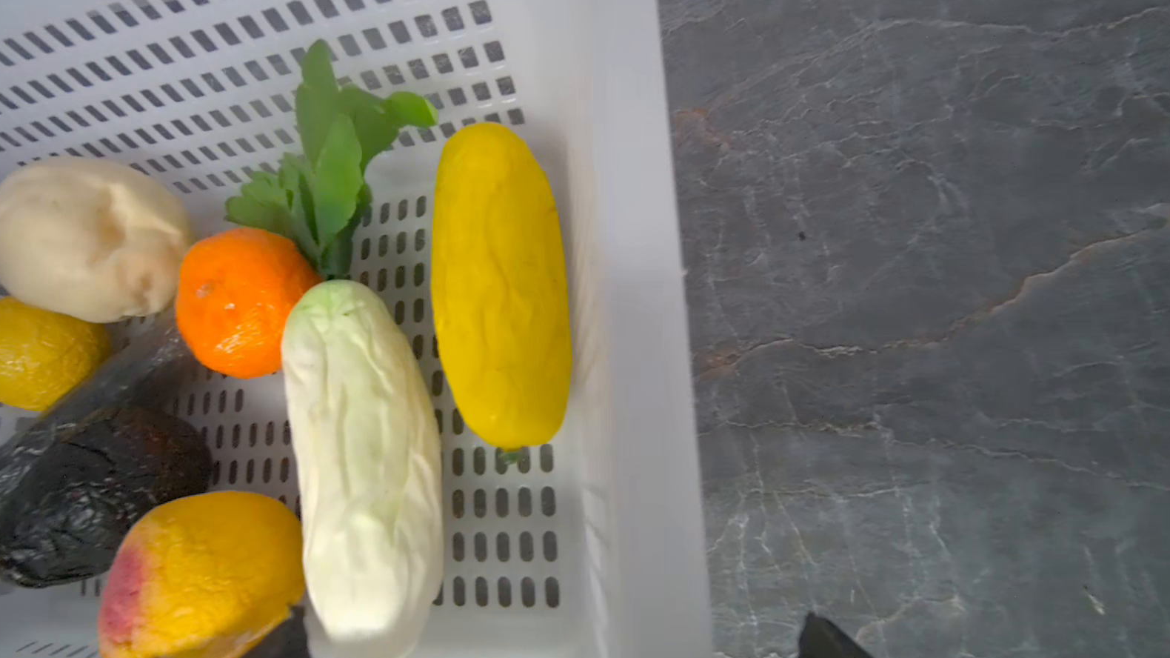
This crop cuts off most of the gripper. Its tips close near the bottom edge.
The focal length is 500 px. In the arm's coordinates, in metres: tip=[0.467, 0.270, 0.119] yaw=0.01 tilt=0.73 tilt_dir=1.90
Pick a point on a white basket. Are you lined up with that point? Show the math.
White basket: at (98, 50)
Where the gripper would land, going straight down: (619, 560)
Gap right in the picture ≈ -0.170 m
Gap up in the picture ≈ 0.171 m
Picture right, in the arm's axes = (cos(yaw), sin(yaw)) = (cos(0.01), sin(0.01)) = (1.000, 0.010)
Picture up, in the arm's axes = (-sin(yaw), cos(yaw)) = (-0.010, 1.000)
Move = gap right * picture right + gap up * picture up = -0.170 * (1.000, 0.010) + 0.171 * (-0.010, 1.000) = (-0.172, 0.169) m
New position = tip + move = (0.467, 0.270) + (-0.172, 0.169) = (0.295, 0.439) m
Length of the move = sqrt((-0.172)^2 + 0.169^2) = 0.241 m
Lined up (within 0.02 m)? 0.241 >= 0.02, so no
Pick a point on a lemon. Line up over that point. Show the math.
Lemon: at (24, 352)
Where the gripper would land, going straight down: (619, 560)
Gap right in the picture ≈ -0.238 m
Gap up in the picture ≈ 0.077 m
Picture right, in the arm's axes = (cos(yaw), sin(yaw)) = (cos(0.01), sin(0.01)) = (1.000, 0.010)
Picture up, in the arm's axes = (-sin(yaw), cos(yaw)) = (-0.010, 1.000)
Move = gap right * picture right + gap up * picture up = -0.238 * (1.000, 0.010) + 0.077 * (-0.010, 1.000) = (-0.239, 0.075) m
New position = tip + move = (0.467, 0.270) + (-0.239, 0.075) = (0.228, 0.345) m
Length of the move = sqrt((-0.239)^2 + 0.075^2) = 0.250 m
Lined up before moving (within 0.02 m)? 0.250 >= 0.02, so no
